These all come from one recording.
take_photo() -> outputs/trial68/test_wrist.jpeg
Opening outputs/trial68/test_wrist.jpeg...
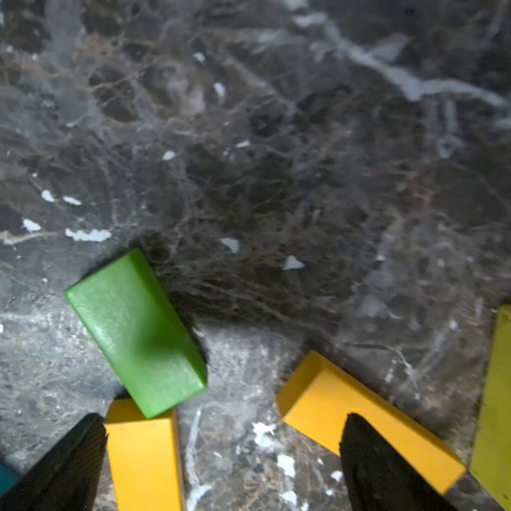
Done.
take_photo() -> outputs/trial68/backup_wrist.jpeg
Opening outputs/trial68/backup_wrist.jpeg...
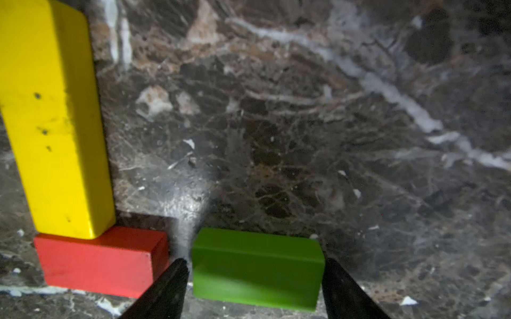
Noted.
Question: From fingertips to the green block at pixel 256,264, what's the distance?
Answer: 1.7 cm.

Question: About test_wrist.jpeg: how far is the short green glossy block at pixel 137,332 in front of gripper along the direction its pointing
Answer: 2.5 cm.

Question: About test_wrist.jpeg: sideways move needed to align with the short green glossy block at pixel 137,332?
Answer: Left 3.3 cm.

